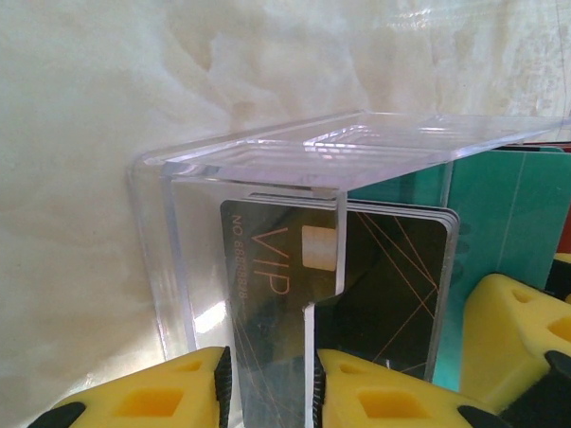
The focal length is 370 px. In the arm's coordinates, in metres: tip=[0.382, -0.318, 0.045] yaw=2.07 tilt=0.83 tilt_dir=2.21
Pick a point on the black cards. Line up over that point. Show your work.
Black cards: pixel (386, 275)
Where the gripper would land: (200, 321)
Error right in the picture: about 0.018 m
Error up in the picture: about 0.025 m
Picture right, in the arm's axes = (cos(yaw), sin(yaw)) = (cos(2.07), sin(2.07)) = (-0.479, 0.878)
Picture up, in the arm's axes = (-sin(yaw), cos(yaw)) = (-0.878, -0.479)
Move = error right * picture right + error up * picture up = 0.018 * (-0.479, 0.878) + 0.025 * (-0.878, -0.479) = (-0.031, 0.004) m
Target = tip + move = (0.382, -0.318) + (-0.031, 0.004) = (0.351, -0.314) m
Distance to move = sqrt((-0.031)^2 + 0.004^2) = 0.031 m
Lined up already (within 0.02 m)? 0.031 >= 0.02, so no
